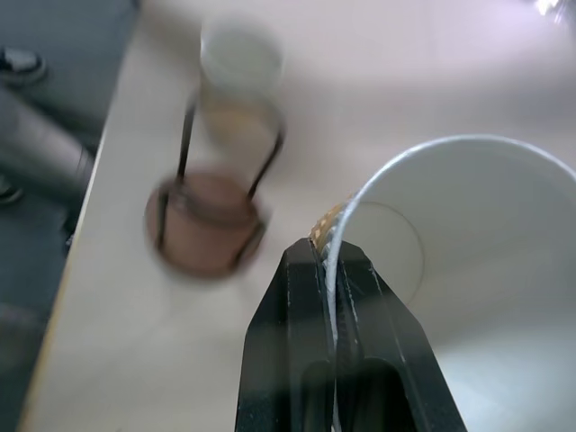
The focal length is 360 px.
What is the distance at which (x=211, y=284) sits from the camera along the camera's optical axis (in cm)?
29.6

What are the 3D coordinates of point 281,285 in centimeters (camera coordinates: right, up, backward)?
(-0.1, -1.4, -7.0)

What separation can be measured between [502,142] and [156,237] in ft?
0.876

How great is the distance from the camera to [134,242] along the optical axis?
0.289 metres

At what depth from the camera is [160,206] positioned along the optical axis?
11.81 inches

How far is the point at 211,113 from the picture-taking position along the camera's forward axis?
34.1 cm

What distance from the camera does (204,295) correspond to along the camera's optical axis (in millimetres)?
292

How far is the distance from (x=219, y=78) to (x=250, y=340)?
0.269 m

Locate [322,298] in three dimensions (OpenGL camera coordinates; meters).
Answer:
(0.007, -0.015, -0.065)

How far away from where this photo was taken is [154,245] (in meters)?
0.291

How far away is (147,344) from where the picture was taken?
268 millimetres

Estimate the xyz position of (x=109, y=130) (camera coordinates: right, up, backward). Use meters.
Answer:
(-0.157, 0.078, -0.315)

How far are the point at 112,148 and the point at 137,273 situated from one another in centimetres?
11.4

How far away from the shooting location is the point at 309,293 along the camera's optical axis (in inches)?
2.60

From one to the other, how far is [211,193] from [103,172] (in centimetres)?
9.2

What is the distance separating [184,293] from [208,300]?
2.0 cm

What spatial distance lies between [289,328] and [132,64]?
368 millimetres

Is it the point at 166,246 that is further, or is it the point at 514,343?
the point at 166,246

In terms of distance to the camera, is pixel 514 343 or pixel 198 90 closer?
pixel 514 343

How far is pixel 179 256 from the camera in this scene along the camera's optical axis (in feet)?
0.963
